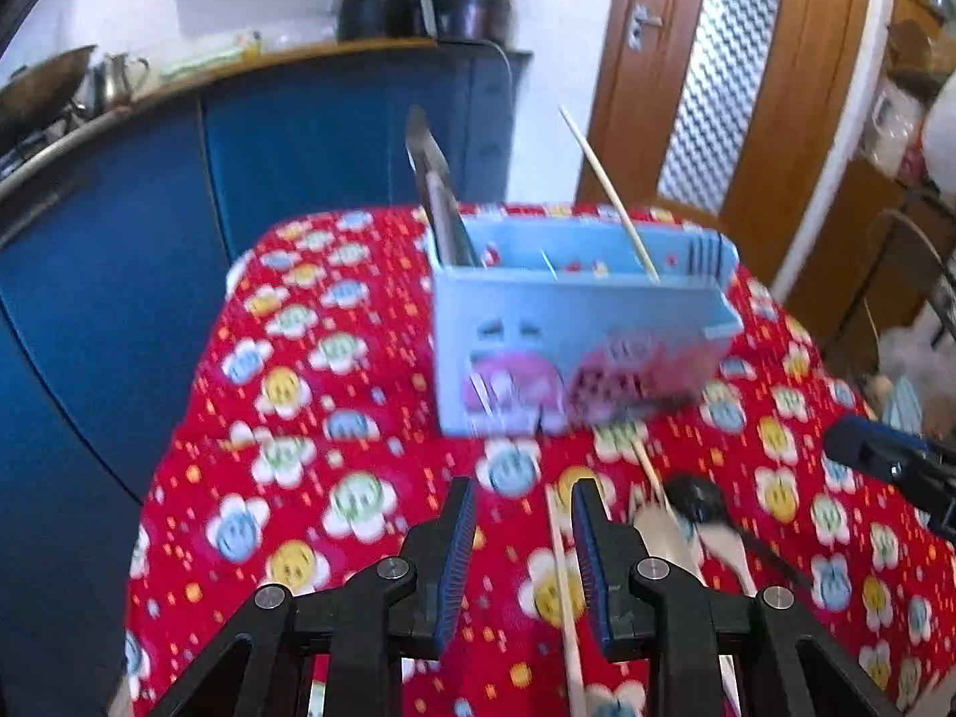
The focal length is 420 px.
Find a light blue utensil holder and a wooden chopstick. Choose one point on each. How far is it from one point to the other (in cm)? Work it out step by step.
Light blue utensil holder: at (549, 342), depth ≈ 20.1 cm
Wooden chopstick: at (591, 156), depth ≈ 21.7 cm
Difference in the image plane ≈ 11.7 cm
Depth difference = 21.7 − 20.1 = 1.6 cm
Straight-line distance = √(difference in the image plane² + depth difference²) = √(11.7² + 1.6²) = 11.8 cm
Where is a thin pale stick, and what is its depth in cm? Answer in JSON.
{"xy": [576, 693], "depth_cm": 14.5}
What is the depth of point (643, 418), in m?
0.268
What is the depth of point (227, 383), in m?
0.238
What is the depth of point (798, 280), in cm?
127.1
